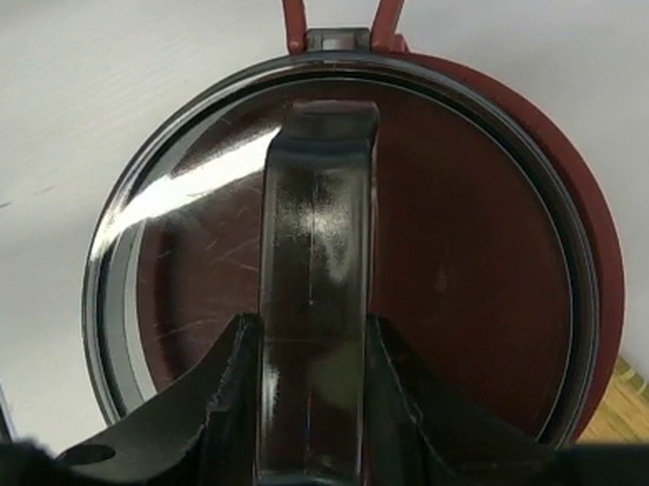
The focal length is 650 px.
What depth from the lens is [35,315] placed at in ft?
1.482

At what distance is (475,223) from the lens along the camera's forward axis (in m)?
0.179

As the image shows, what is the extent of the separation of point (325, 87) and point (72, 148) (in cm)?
32.9

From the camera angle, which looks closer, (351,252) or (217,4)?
(351,252)

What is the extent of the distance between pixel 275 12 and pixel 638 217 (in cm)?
27.4

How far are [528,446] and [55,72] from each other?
18.30 inches

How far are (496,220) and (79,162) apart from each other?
14.03 inches

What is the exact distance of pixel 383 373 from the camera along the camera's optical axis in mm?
105

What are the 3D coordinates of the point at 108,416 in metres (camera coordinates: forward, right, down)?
(0.191, -0.063, 0.051)

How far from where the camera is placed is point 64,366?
44.7 centimetres

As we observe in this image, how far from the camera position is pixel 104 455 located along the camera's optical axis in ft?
0.233

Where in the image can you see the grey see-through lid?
[180, 282]

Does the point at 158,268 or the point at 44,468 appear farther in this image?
the point at 158,268

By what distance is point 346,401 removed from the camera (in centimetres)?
13.8

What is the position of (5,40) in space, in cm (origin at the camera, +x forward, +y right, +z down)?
(46.7, -23.1, -14.7)

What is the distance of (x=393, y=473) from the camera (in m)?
0.083

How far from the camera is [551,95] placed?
1.381ft

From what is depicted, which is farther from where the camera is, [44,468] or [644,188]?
[644,188]
